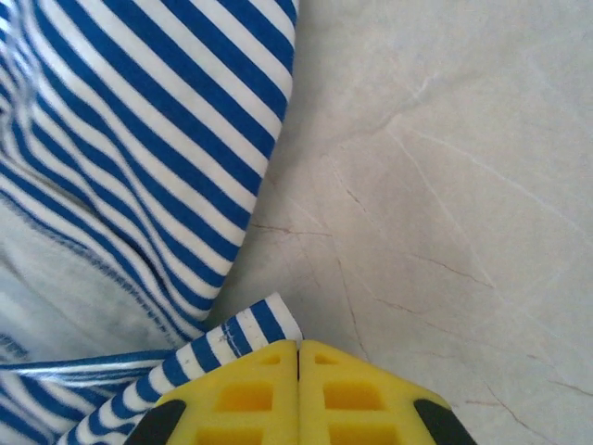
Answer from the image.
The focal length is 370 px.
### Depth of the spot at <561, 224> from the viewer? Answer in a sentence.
Measured from the camera, the spot at <561, 224> is 3.8 inches away.

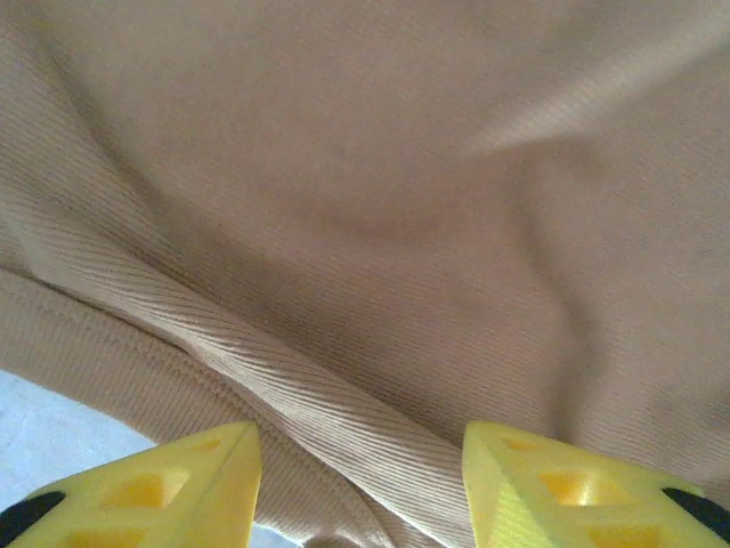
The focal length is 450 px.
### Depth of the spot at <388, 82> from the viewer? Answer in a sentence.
Measured from the camera, the spot at <388, 82> is 4.3 inches away.

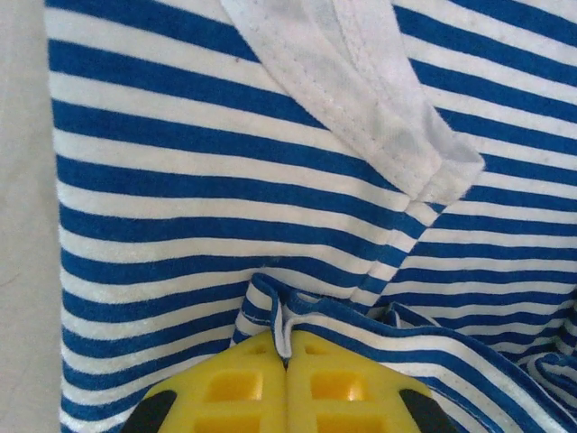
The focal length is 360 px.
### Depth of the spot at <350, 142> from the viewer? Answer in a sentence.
Measured from the camera, the spot at <350, 142> is 3.7 inches away.

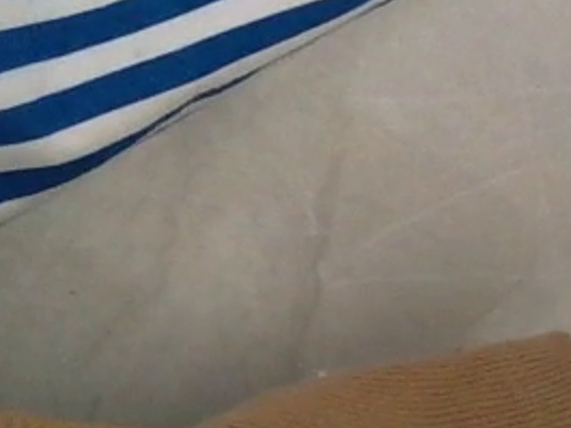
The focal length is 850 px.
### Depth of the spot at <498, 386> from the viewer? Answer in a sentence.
Measured from the camera, the spot at <498, 386> is 5.6 inches away.

